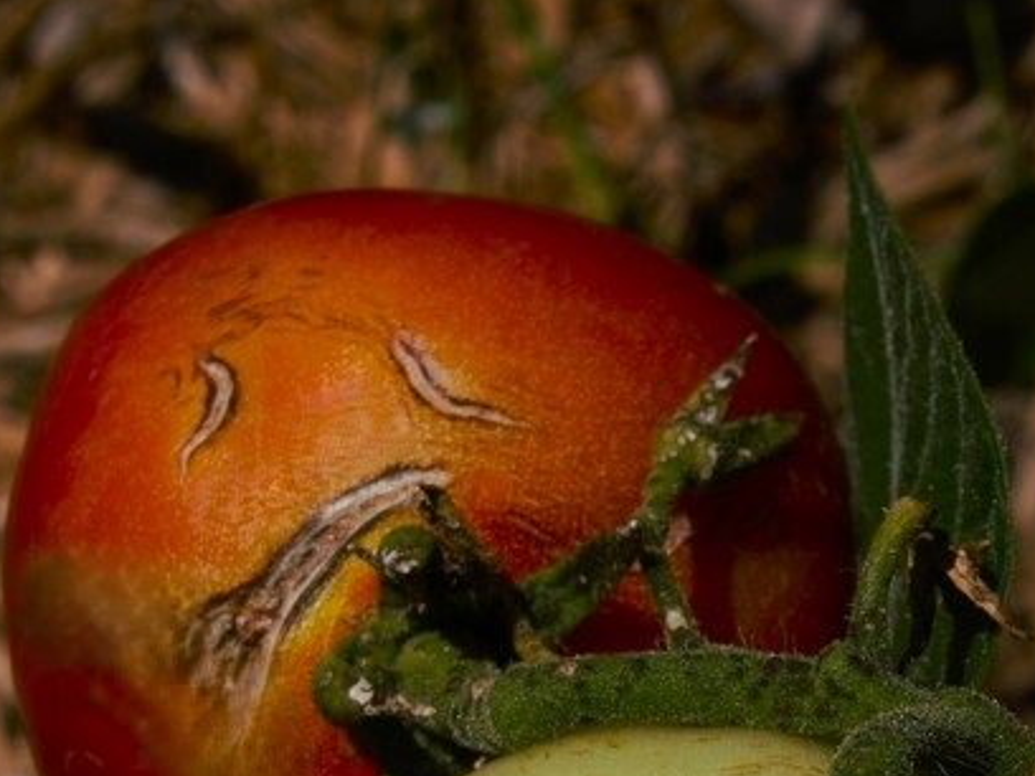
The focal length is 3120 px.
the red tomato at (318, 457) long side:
7cm
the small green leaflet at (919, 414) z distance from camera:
28cm
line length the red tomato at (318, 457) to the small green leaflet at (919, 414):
5cm
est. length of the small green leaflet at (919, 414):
5cm
